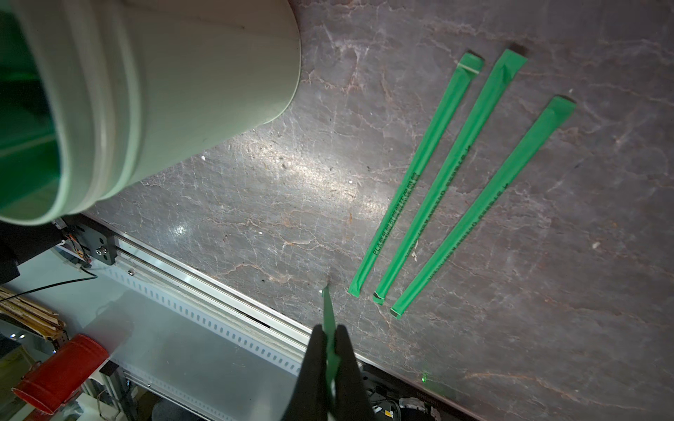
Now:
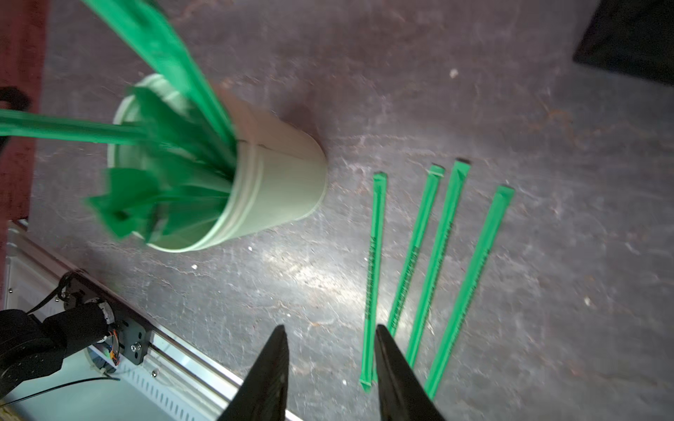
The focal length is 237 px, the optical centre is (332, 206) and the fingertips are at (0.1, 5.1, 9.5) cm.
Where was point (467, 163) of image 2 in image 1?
[521, 54]
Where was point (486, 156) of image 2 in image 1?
[556, 44]
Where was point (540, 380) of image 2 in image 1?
[510, 303]
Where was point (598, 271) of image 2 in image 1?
[627, 216]
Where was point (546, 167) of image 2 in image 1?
[640, 72]
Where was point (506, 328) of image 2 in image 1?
[495, 262]
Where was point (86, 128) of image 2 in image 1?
out of view
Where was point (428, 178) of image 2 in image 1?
[454, 74]
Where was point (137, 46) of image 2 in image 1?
out of view
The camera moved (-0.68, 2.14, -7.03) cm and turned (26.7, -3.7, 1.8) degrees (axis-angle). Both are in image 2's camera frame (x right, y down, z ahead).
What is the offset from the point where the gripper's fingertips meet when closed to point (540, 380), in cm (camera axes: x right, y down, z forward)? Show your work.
Match in image 1: (510, 303)
Lens distortion: small
With the camera's turn undone = (510, 303) rotated by (-26.7, 3.7, -1.8) degrees = (626, 483)
Shift in y = 483 - 380 = 103 px
Pixels from centre = 483 - 206 = 277 px
Depth = (focal length * move down - pixels from centre * move ahead) / shift = (237 * 2.14 - 277 * (-7.03)) / 103 = (507.18 - (-1947.31)) / 103 = 2454.49 / 103 = 23.8 cm
Right of the camera: about 20.9 cm
Down from the camera: about 16.3 cm
From the fingertips = (right, down, depth) - fingertips = (20.9, 16.3, 23.8) - (0.1, 5.1, 9.5) = (20.8, 11.2, 14.3) cm
Between the fingers? no
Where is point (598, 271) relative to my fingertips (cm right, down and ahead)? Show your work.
Match in image 1: (627, 216)
Lens distortion: small
With the camera's turn undone = (627, 216) rotated by (-26.7, 3.7, -1.8) degrees = (719, 333)
Shift in x = 719 - 598 = 121 px
Pixels from centre = 719 - 332 = 387 px
Depth = (focal length * move right - pixels from centre * move ahead) / shift = (237 * (-0.68) - 387 * (-7.03)) / 121 = (-161.16 - (-2720.61)) / 121 = 2559.45 / 121 = 21.2 cm
Right of the camera: about 23.9 cm
Down from the camera: about 5.5 cm
From the fingertips = (right, down, depth) - fingertips = (23.9, 5.5, 21.2) - (0.1, 5.1, 9.5) = (23.8, 0.4, 11.7) cm
Between the fingers? no
